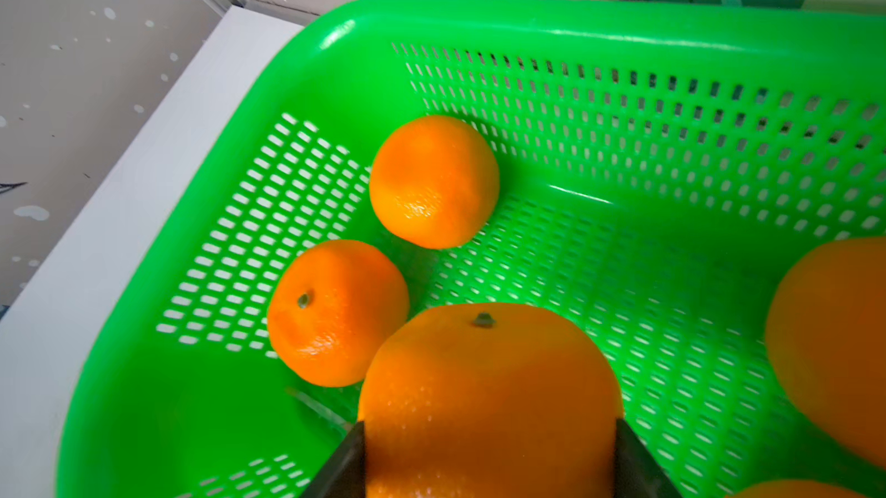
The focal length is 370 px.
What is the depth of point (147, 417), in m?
0.187
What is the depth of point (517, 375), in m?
0.082
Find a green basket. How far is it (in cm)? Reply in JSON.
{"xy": [701, 141], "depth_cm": 15.9}
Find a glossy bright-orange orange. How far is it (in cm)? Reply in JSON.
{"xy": [491, 398], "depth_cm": 7.9}
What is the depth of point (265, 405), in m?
0.229
